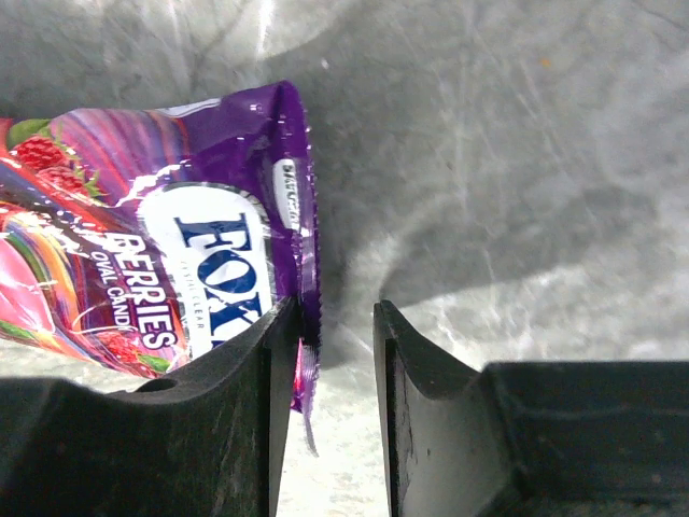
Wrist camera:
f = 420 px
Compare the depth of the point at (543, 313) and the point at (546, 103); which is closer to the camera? The point at (546, 103).
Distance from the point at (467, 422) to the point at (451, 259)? 10 centimetres.
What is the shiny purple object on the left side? It is a packet of berry-flavoured oval candy.
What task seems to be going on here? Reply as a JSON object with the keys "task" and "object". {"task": "picking up or placing an item with a gripper", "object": "candy packet"}
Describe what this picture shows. A shiny purple candy packet lies on a scuffed grey surface, with the two dark jaws of a gripper at the bottom of the view and one jaw overlapping the packet's edge.
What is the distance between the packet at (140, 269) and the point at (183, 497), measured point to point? 9 centimetres.
